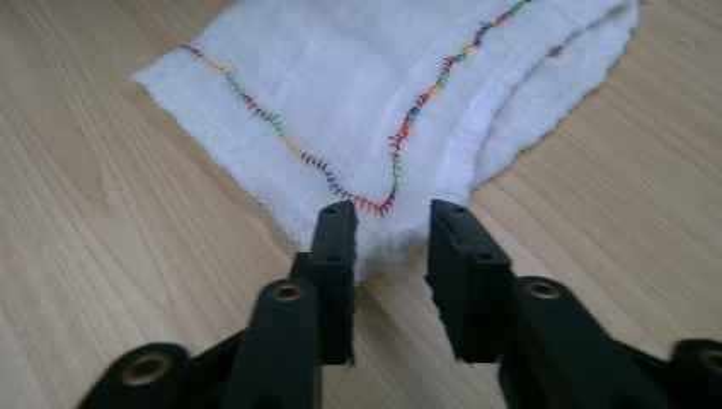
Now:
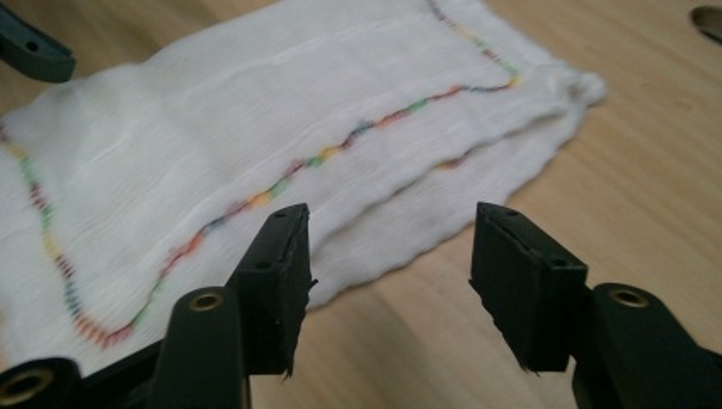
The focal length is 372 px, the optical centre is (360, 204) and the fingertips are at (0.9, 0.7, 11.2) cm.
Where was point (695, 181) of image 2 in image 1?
[692, 108]
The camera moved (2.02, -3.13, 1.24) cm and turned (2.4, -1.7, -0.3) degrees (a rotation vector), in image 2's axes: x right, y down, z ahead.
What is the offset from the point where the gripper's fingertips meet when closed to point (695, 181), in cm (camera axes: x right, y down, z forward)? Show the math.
In image 1: (692, 108)
Lens distortion: small
Corrected for the turn = (692, 108) rotated by (-2.4, 1.7, 0.3) degrees = (709, 124)
Disparity in y = 124 - 181 = -57 px
Pixels from centre = 124 - 204 = -80 px
Depth = (focal length * move down - pixels from centre * move ahead) / disparity = (372 * (-3.13) - (-80) * 1.24) / (-57) = (-1164.36 - (-99.2)) / (-57) = -1065.16 / (-57) = 18.7 cm
Right of the camera ≈ 17.1 cm
Down from the camera ≈ -1.1 cm
From the fingertips = (right, down, depth) - fingertips = (17.1, -1.1, 18.7) - (0.9, 0.7, 11.2) = (16.2, -1.8, 7.5) cm
Between the fingers? no
